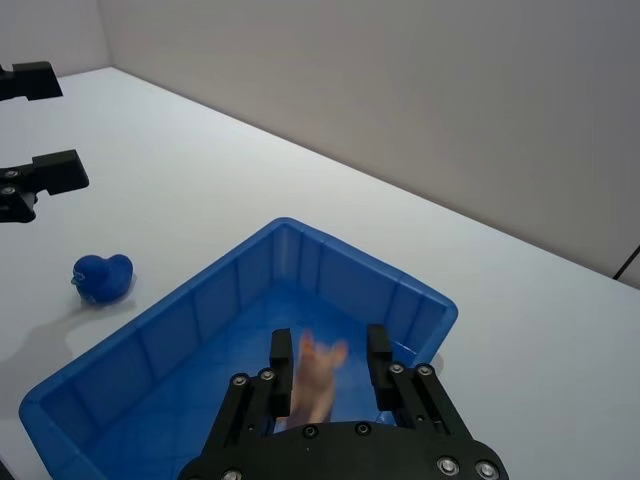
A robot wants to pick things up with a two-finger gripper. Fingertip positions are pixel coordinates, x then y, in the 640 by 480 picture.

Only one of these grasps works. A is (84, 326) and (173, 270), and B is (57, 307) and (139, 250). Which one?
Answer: B

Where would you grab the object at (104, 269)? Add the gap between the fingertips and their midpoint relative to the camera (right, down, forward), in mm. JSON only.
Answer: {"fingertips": [[75, 306], [140, 261]], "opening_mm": 70, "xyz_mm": [-194, 39, 365]}

